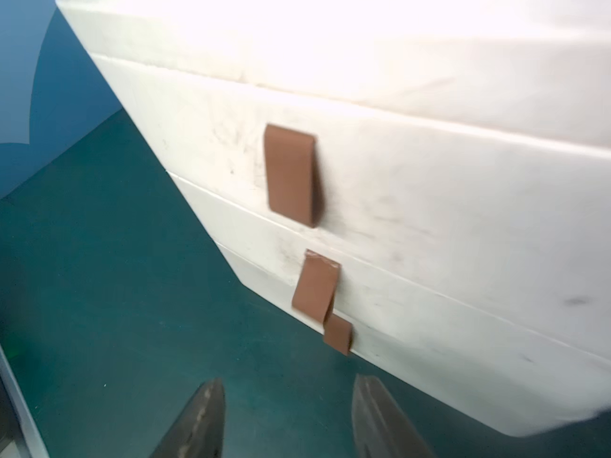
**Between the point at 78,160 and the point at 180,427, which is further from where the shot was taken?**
point at 78,160

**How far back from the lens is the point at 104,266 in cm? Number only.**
37.3

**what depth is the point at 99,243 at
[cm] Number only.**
39.5

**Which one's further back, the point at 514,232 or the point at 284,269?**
point at 284,269

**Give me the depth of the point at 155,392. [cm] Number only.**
28.0

